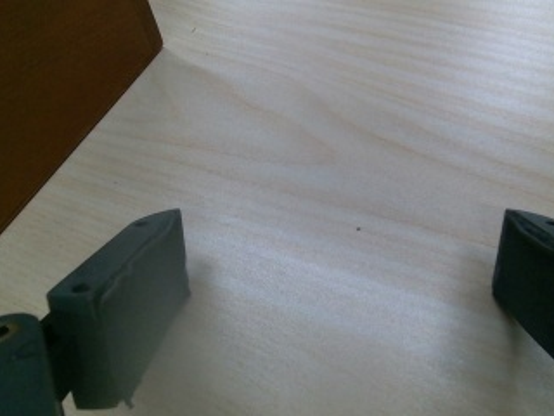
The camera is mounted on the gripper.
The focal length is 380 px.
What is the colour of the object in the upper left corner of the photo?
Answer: Reddish brown
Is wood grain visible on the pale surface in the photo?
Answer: Yes, wood grain is visible on the pale surface.
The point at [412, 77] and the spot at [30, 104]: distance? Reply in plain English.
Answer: It's about 12.5 cm.
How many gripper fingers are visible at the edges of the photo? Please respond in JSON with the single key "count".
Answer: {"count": 2}
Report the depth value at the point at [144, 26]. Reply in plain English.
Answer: That's 14.2 cm.
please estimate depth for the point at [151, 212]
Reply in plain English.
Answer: It's about 11.8 cm away.
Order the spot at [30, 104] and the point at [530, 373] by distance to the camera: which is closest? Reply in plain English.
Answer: The closer one is the point at [530, 373].
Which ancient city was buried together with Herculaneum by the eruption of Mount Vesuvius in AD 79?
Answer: Pompeii
